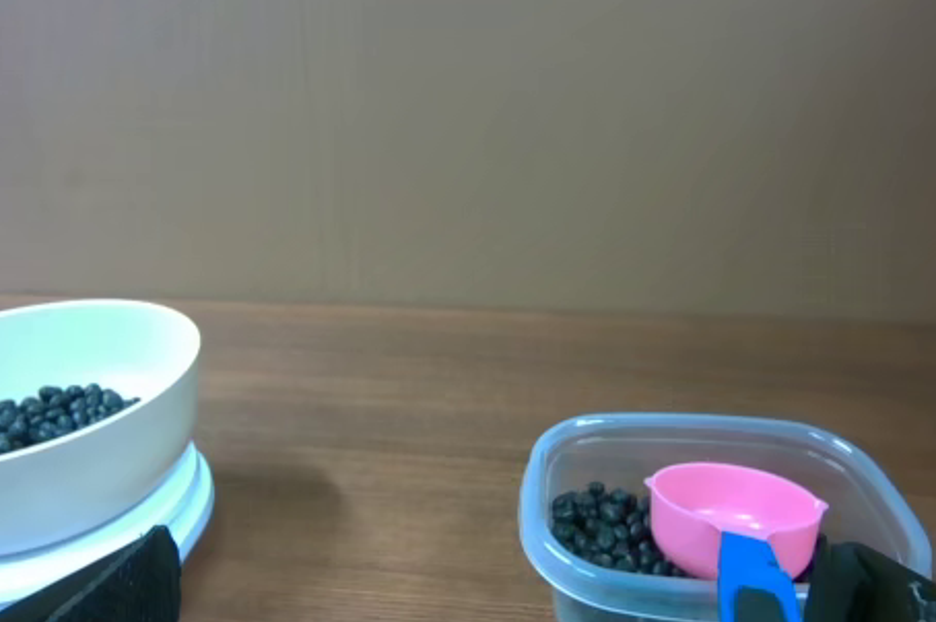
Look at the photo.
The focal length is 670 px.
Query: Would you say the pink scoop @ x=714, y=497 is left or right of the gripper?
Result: Right
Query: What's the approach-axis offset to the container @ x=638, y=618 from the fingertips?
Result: About 112 millimeters
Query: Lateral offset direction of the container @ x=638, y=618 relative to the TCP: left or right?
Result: Right
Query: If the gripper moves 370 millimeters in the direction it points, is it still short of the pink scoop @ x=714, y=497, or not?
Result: Nope
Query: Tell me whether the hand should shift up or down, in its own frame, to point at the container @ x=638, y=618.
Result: Down
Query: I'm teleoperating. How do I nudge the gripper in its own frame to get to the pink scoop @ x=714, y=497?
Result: 99 millimeters to the right; 135 millimeters down; 185 millimeters forward
